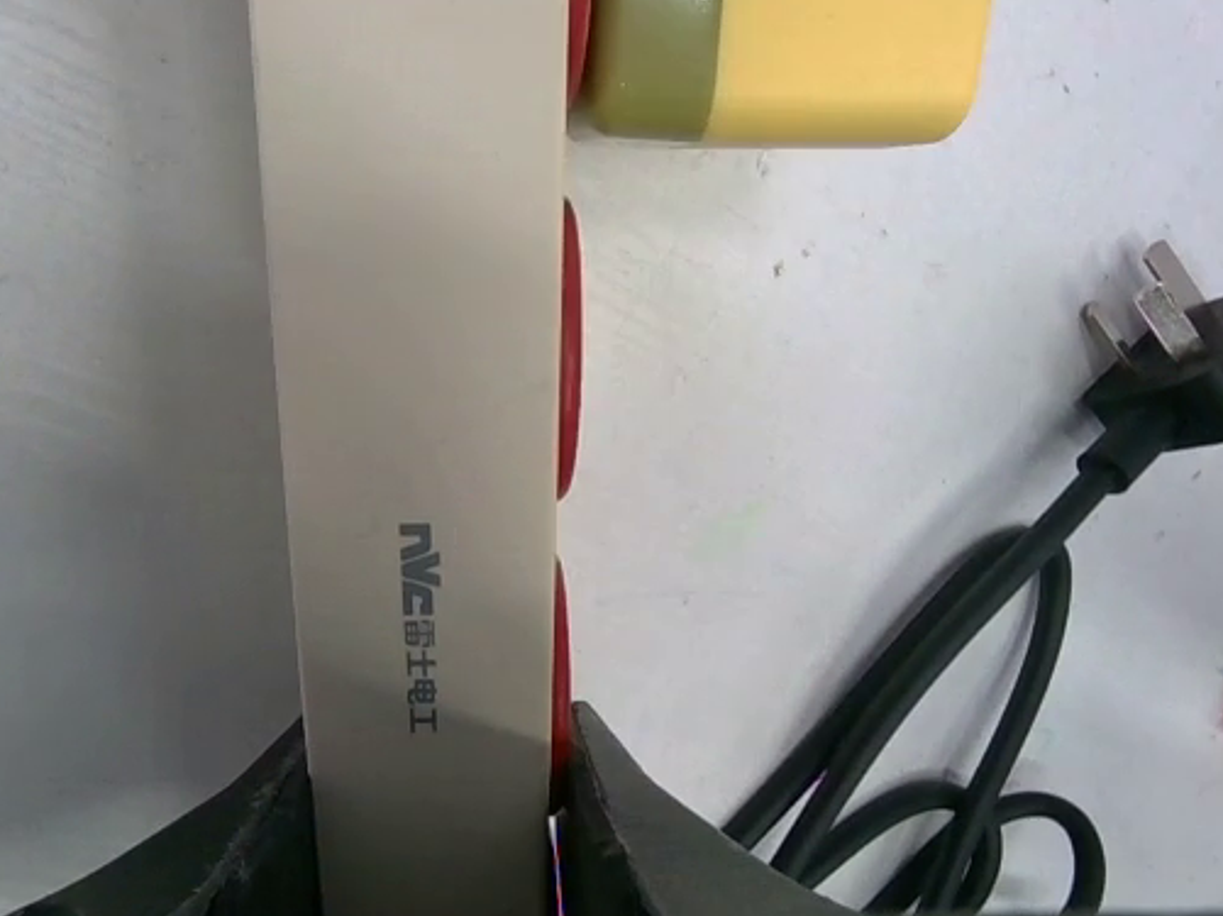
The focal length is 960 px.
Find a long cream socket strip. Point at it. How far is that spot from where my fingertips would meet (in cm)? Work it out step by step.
Where the fingertips would meet: at (456, 717), depth ≈ 14.8 cm
Long cream socket strip: at (408, 81), depth ≈ 8.5 cm
Forward = object depth - fingertip depth = 8.5 - 14.8 = -6.3 cm
Right of the fingertips ≈ -0.1 cm
Down from the fingertips ≈ -6.8 cm
Distance = sqrt(forward^2 + right^2 + down^2) = sqrt((-6.3)^2 + (-0.1)^2 + (-6.8)^2) = 9.3 cm
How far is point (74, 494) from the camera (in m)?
0.13
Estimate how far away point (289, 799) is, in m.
0.10
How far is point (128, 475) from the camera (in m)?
0.13
